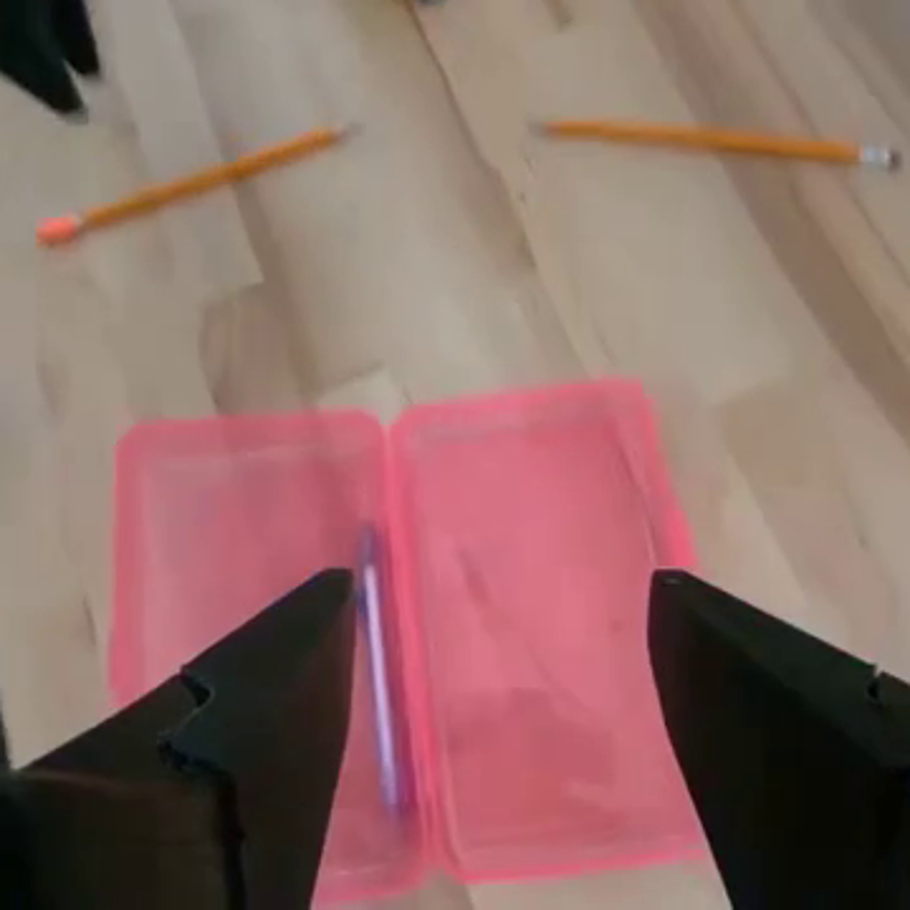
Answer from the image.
How much distance separates the camera from the pink case located at column 400, row 595?
[1] 0.570 meters
[2] 0.390 meters
2
Side of the pink case located at column 400, row 595 with respect to the end effector: left or right?
[1] left
[2] right
1
